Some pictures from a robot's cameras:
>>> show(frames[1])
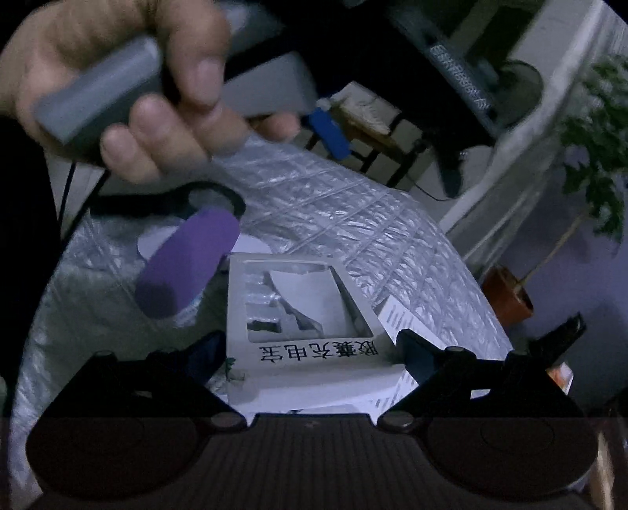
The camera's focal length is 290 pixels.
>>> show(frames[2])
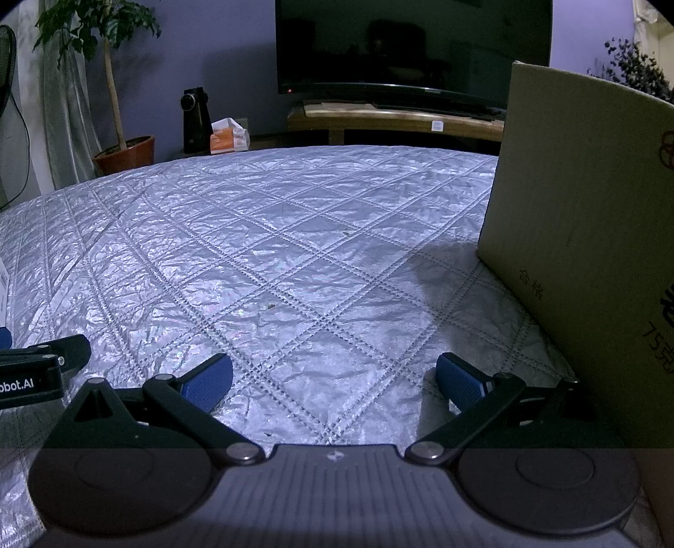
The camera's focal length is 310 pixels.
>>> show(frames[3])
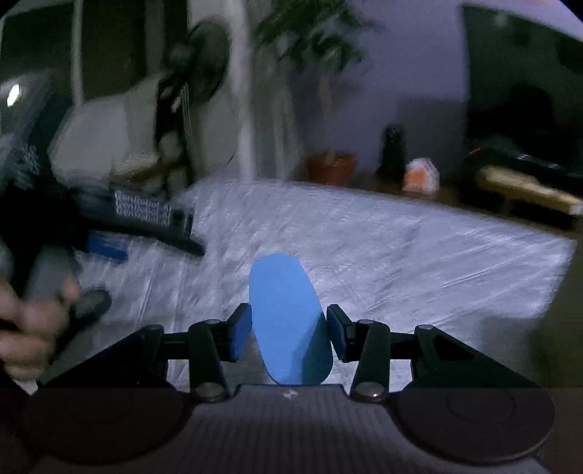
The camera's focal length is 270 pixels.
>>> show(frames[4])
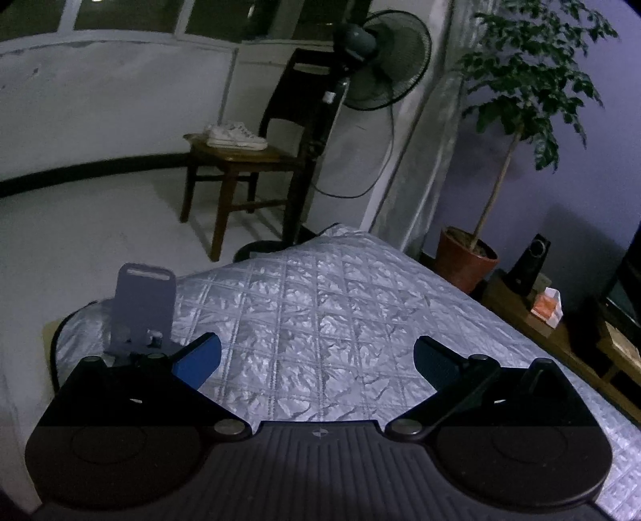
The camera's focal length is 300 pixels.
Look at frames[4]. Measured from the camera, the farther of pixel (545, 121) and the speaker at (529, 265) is the speaker at (529, 265).
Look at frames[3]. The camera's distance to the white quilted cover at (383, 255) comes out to 14.7 inches.
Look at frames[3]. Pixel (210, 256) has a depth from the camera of 16.1 inches.
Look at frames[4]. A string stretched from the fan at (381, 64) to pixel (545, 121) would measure 23.2 inches.
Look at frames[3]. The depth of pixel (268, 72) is 42.0 inches.
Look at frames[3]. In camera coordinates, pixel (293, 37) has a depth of 34.5 inches.
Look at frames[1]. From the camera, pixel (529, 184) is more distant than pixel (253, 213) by 21.6 inches.
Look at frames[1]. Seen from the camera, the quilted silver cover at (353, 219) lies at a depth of 18.2 inches.
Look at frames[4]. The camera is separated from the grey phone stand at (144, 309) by 9.0 inches.
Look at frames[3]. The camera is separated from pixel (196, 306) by 12.0 inches.
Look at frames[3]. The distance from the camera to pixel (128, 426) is 1.5 inches.
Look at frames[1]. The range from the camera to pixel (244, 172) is 15.4 inches.
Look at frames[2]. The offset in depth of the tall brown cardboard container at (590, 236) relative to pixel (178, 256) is -4.6 inches.
